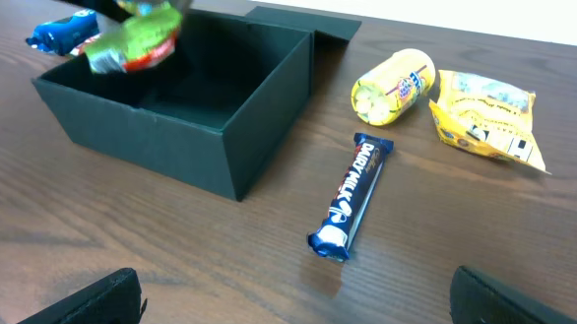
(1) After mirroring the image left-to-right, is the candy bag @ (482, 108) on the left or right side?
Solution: left
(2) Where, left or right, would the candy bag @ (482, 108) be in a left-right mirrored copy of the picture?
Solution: left
